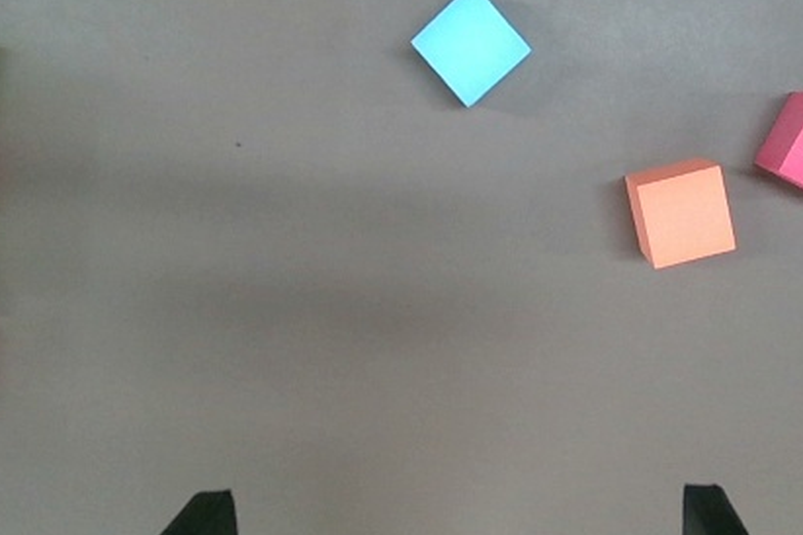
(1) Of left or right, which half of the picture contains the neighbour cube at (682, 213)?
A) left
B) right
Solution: B
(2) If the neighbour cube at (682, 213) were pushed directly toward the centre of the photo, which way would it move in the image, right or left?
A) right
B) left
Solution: B
